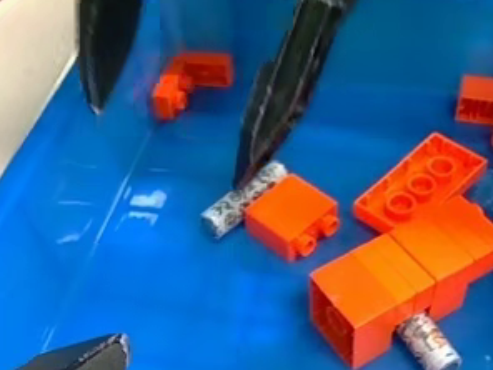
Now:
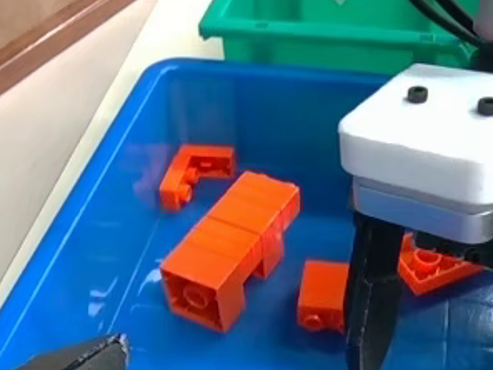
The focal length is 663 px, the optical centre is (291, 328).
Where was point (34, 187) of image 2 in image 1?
[28, 95]
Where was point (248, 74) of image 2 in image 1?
out of view
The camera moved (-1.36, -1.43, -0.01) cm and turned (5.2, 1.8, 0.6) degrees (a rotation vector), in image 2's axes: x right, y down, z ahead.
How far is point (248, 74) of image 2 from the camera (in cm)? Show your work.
Same point in image 1: out of view, so can't triangulate
Depth by eye: about 32.3 cm
